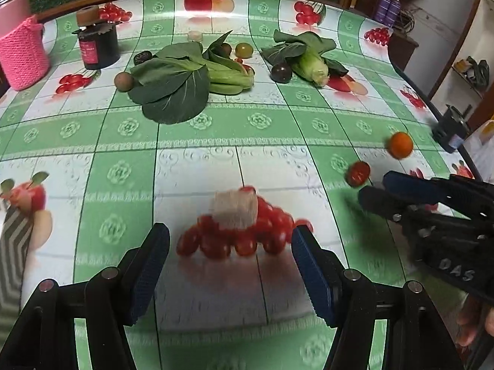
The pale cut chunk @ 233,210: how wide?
29 millimeters
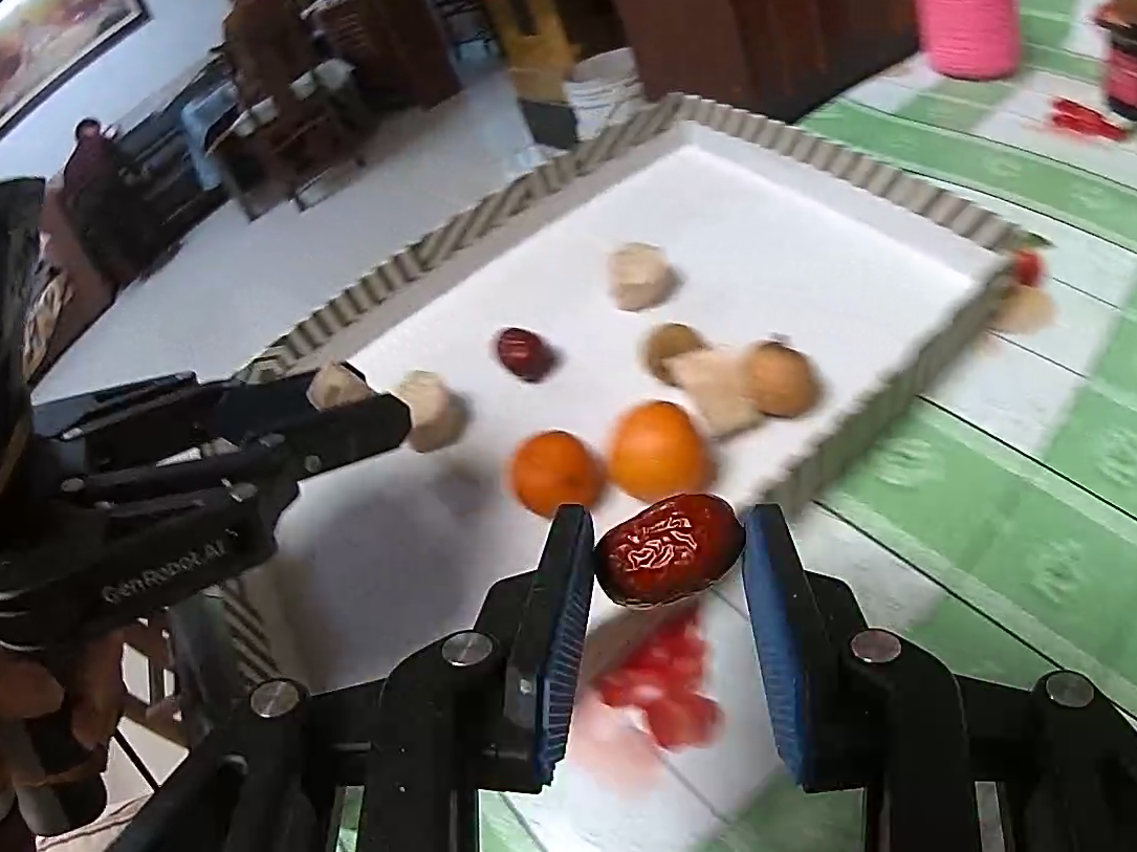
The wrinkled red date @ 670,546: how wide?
18 millimeters
